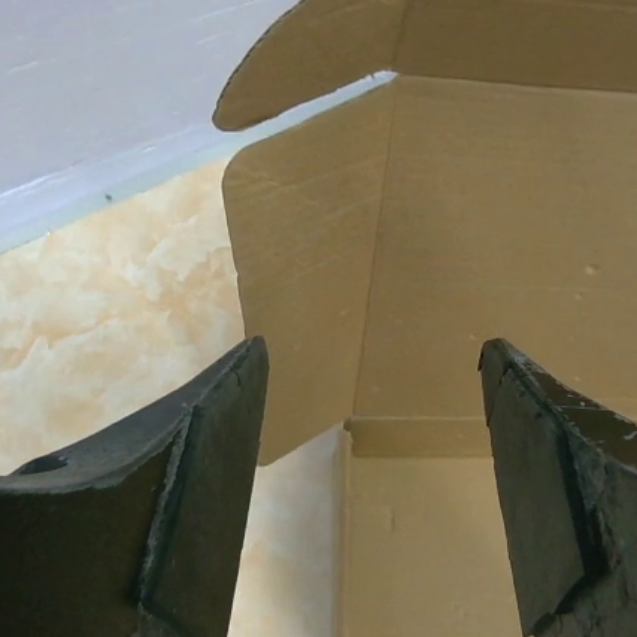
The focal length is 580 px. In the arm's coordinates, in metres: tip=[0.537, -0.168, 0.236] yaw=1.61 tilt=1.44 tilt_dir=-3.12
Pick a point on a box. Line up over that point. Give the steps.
Box: at (594, 167)
Where the gripper would land: (326, 512)
Error right in the picture ≈ 0.064 m
Error up in the picture ≈ 0.062 m
Picture right, in the arm's axes = (cos(yaw), sin(yaw)) = (cos(1.61), sin(1.61)) = (-0.039, 0.999)
Picture up, in the arm's axes = (-sin(yaw), cos(yaw)) = (-0.999, -0.039)
Move = error right · picture right + error up · picture up = 0.064 · (-0.039, 0.999) + 0.062 · (-0.999, -0.039) = (-0.064, 0.062) m
Target = tip + move = (0.537, -0.168) + (-0.064, 0.062) = (0.473, -0.106) m
Distance to move = √((-0.064)² + 0.062²) = 0.089 m
Lined up before moving (within 0.02 m)? 0.089 ≥ 0.02, so no
